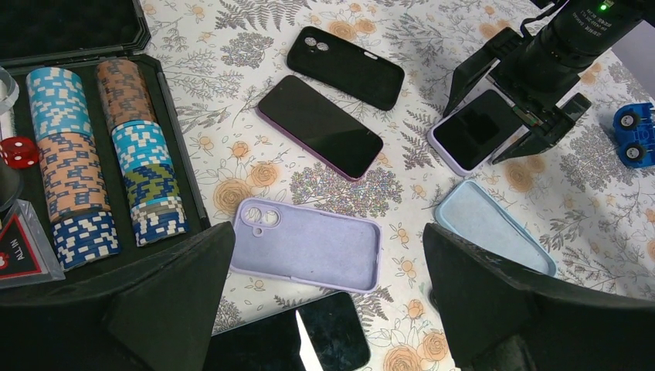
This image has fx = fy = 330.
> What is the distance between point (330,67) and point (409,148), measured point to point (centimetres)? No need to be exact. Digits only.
15
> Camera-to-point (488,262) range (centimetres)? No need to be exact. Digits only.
10
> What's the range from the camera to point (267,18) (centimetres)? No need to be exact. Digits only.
45
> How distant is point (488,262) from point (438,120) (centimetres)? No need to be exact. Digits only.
38
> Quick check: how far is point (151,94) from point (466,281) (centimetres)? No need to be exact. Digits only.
32
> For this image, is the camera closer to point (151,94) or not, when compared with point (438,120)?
Yes.
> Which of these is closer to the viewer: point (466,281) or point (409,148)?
point (466,281)
